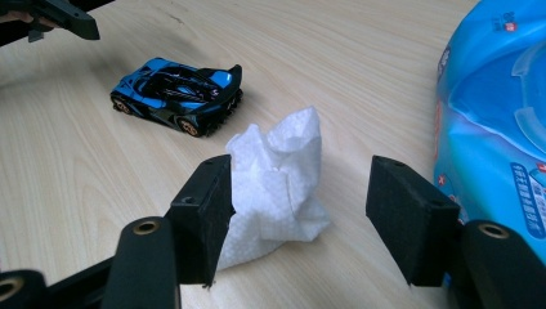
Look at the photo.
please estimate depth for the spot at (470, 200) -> That's 13 centimeters.
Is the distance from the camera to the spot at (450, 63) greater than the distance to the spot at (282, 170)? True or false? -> True
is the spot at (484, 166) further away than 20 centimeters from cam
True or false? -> False
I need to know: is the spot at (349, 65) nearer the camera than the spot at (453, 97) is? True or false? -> False
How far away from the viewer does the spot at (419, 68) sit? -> Maybe 26 centimeters.
